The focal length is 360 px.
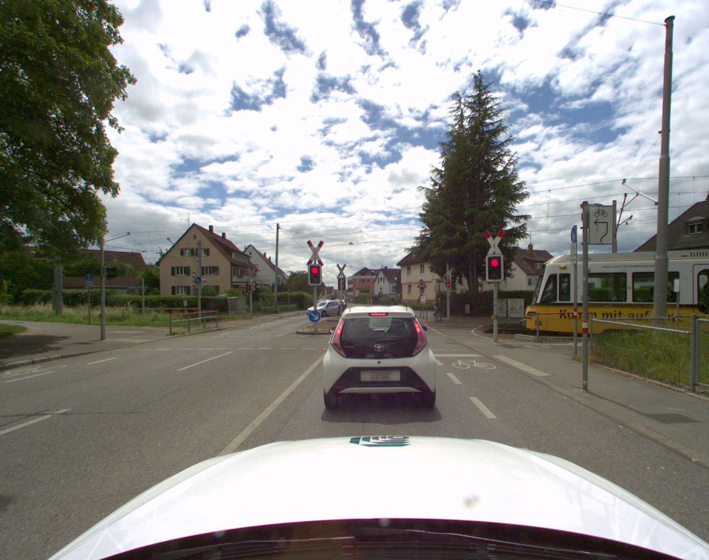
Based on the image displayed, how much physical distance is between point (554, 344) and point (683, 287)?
6167 mm

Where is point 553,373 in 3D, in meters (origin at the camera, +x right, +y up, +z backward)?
(4.05, -1.87, -7.06)

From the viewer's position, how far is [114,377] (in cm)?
782

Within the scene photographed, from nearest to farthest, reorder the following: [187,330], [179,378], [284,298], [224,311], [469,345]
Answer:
[179,378]
[469,345]
[187,330]
[224,311]
[284,298]

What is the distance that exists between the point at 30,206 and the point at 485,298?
82.1 feet

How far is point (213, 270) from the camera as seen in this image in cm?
5601

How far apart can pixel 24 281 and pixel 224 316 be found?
17062 mm

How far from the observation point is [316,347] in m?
12.1

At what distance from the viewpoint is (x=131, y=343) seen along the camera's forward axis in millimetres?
14038

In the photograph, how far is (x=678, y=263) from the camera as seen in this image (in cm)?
1322

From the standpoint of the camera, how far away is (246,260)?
6805cm

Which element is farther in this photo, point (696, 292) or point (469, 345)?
point (696, 292)

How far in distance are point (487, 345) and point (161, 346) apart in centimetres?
1152

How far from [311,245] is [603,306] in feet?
42.3

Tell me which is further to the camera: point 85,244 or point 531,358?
point 85,244

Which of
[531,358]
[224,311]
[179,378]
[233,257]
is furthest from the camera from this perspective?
[233,257]

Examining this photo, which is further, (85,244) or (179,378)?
(85,244)

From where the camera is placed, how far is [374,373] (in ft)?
16.0

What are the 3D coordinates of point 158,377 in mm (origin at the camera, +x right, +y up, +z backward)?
(-4017, -1998, -7659)

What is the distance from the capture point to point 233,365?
8.84 m

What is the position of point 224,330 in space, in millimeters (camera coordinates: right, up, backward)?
(-7117, -2804, -20367)

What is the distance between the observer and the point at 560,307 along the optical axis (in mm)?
14917

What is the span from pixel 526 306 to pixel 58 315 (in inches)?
1146
